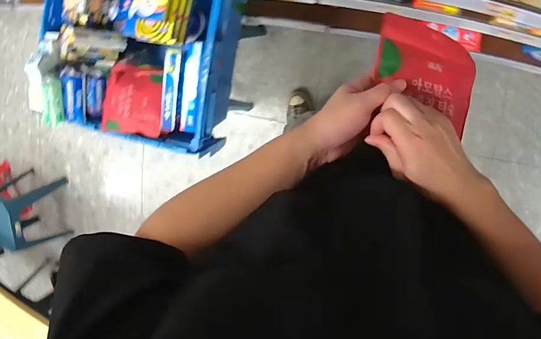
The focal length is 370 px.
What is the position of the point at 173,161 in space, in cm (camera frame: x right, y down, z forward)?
(-46.7, -3.0, 173.5)

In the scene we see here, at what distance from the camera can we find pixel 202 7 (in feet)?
3.007

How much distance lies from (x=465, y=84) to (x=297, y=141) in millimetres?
245

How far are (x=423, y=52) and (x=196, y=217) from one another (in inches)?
13.25

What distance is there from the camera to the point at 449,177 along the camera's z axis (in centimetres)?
35.0

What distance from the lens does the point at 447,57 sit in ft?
1.378

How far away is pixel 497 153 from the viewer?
1.402 m

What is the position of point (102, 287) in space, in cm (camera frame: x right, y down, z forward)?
(-16.3, 11.9, 31.9)

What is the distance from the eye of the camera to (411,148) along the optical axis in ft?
1.169

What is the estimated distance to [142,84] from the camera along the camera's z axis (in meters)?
0.851

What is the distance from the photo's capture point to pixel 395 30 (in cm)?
41.7

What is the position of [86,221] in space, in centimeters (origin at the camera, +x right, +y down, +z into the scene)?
(-116.6, 36.2, 212.1)

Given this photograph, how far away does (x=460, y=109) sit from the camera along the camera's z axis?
43.6 cm

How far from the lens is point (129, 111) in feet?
2.759
